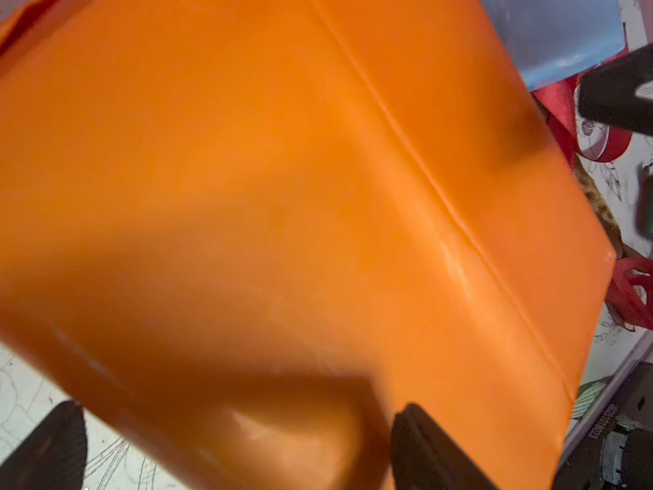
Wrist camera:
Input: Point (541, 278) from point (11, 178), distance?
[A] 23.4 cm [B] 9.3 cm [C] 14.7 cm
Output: [C] 14.7 cm
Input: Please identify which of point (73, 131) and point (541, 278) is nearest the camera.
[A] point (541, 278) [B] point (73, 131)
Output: [B] point (73, 131)
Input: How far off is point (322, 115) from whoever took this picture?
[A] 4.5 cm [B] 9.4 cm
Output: [B] 9.4 cm
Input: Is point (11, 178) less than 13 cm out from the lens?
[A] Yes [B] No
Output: [A] Yes
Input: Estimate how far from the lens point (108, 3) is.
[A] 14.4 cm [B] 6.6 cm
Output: [B] 6.6 cm
